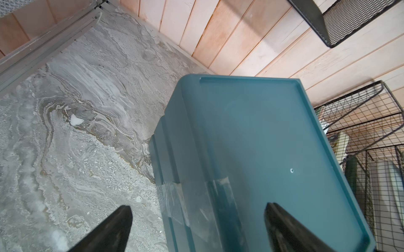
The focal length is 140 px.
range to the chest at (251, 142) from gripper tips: 6.7 cm
